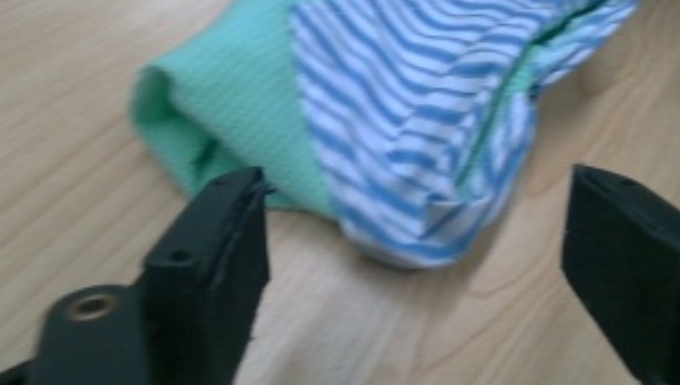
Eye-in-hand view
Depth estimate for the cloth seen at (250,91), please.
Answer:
6.4 inches.
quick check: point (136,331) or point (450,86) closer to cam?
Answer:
Point (136,331).
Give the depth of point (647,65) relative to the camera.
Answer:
8.1 inches.
